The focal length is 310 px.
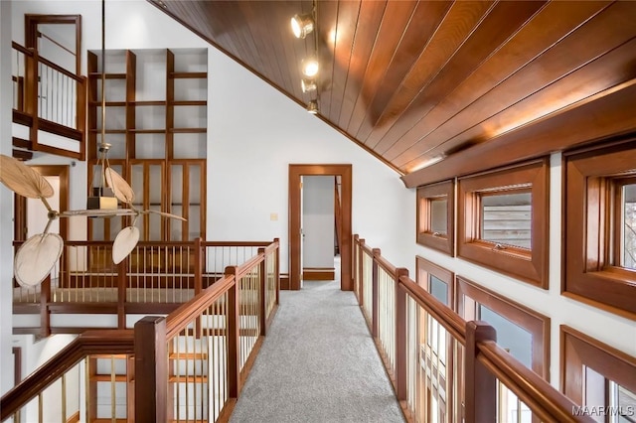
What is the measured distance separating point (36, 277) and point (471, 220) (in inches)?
133

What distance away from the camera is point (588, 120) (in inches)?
57.7

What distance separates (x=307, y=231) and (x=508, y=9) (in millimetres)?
5140

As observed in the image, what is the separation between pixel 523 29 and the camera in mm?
1320

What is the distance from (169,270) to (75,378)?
8.05 feet

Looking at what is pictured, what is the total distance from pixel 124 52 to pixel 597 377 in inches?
276

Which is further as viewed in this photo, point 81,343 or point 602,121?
point 602,121

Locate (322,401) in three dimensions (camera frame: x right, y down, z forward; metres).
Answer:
(0.03, 1.27, 2.08)

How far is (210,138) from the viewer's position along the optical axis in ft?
17.1

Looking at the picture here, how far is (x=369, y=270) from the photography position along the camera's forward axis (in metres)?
3.64

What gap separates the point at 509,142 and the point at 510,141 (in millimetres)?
16

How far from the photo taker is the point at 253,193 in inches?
205

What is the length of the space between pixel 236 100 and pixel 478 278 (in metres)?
4.41

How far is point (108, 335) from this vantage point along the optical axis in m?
1.17

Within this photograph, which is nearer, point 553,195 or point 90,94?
point 553,195

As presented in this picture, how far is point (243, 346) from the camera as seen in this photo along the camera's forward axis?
8.32 ft

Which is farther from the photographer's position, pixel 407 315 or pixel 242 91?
pixel 242 91

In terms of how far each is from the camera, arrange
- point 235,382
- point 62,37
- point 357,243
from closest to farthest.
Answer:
point 235,382 → point 357,243 → point 62,37

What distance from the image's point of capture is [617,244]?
1.66 meters

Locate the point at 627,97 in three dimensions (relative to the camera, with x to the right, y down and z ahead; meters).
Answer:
(1.25, -0.46, 1.25)

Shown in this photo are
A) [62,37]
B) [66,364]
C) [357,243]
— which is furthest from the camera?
[62,37]

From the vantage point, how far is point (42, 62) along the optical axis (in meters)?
4.17

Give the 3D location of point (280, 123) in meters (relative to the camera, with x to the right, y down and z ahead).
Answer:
(-0.62, -1.46, 5.15)
